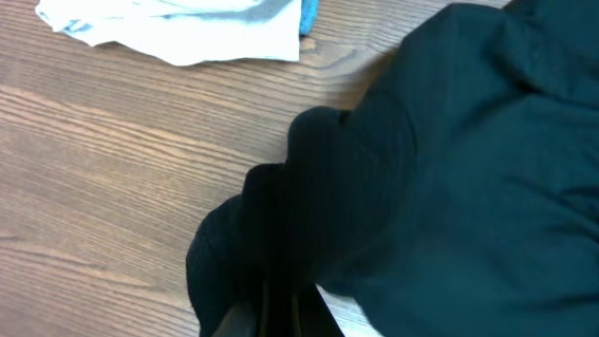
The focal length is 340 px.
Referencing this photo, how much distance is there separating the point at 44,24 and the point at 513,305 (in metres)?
0.548

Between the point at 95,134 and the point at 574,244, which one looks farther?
the point at 95,134

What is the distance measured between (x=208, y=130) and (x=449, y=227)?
243mm

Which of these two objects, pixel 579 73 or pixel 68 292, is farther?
pixel 68 292

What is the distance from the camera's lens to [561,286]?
30.0 cm

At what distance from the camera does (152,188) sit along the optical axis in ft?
1.165

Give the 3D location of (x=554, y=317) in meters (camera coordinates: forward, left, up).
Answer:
(0.302, -0.218, -0.127)

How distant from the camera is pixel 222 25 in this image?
0.274 metres

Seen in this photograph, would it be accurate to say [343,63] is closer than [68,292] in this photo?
Yes

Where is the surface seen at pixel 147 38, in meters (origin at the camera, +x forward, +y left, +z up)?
(0.296, 0.135, 0.115)

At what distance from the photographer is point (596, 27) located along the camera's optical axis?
287mm

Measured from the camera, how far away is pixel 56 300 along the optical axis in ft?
1.235

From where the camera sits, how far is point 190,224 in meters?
0.351

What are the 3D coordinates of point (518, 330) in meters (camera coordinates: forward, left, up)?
(0.305, -0.189, -0.140)

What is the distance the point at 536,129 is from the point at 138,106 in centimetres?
37.7

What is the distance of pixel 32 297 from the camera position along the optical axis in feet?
1.248

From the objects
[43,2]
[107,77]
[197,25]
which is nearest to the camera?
[197,25]

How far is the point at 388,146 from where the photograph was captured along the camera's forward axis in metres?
0.303

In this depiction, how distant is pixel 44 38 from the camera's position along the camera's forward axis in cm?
36.5

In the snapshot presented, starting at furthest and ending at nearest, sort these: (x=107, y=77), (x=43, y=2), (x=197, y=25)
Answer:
(x=107, y=77)
(x=43, y=2)
(x=197, y=25)

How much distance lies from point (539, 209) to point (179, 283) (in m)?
0.347

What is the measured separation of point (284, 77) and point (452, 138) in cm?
16.3

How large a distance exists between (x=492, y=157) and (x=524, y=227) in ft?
0.214
